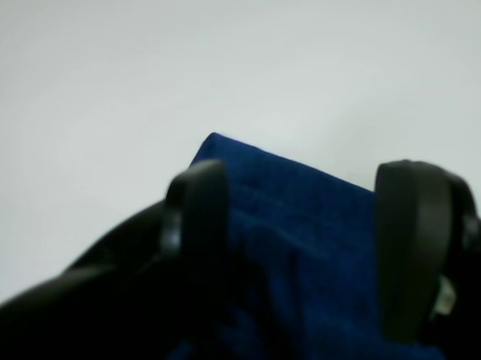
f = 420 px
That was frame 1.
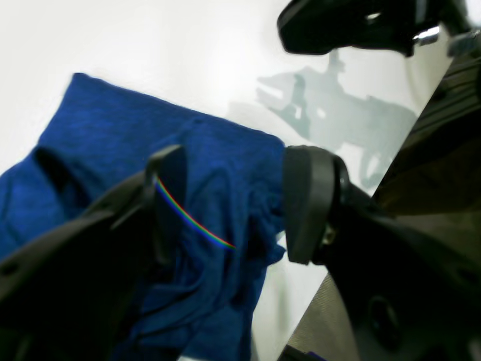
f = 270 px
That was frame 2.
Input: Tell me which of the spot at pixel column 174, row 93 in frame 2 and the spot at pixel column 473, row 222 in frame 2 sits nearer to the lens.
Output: spot at pixel column 174, row 93 in frame 2
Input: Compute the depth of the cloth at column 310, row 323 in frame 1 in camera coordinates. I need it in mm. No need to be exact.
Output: 168
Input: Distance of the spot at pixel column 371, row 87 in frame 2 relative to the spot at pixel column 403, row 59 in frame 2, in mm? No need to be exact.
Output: 94
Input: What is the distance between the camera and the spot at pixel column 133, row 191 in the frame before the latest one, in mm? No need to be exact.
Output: 181
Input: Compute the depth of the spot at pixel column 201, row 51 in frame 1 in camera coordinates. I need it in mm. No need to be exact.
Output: 202
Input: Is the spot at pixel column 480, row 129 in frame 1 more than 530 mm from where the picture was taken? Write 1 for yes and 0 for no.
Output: 0
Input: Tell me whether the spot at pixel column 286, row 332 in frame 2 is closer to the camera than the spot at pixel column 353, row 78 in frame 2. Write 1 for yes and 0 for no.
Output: 1
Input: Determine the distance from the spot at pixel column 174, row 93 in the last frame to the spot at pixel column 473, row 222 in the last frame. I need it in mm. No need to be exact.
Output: 1876
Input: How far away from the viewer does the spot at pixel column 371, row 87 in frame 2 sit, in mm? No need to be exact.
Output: 327
